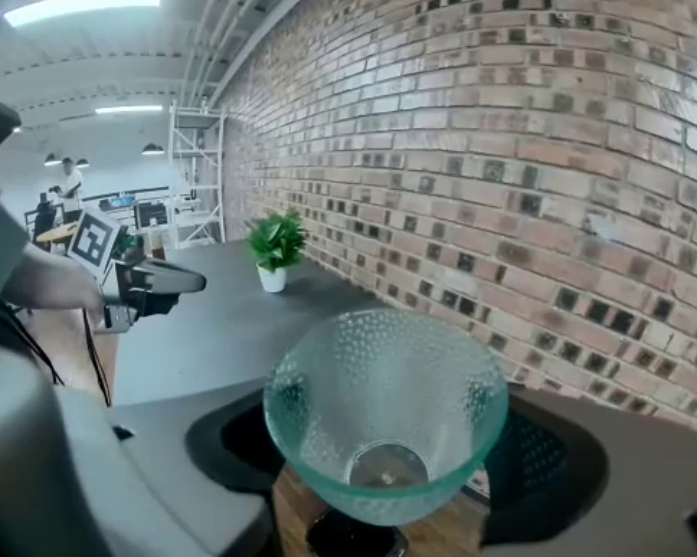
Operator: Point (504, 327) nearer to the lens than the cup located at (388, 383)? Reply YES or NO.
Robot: NO
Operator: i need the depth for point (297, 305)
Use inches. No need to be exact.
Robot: 28 in
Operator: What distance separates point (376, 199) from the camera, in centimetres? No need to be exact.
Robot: 69 cm
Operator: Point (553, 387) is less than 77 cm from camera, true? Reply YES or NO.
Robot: YES
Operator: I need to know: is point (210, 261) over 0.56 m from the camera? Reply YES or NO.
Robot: YES
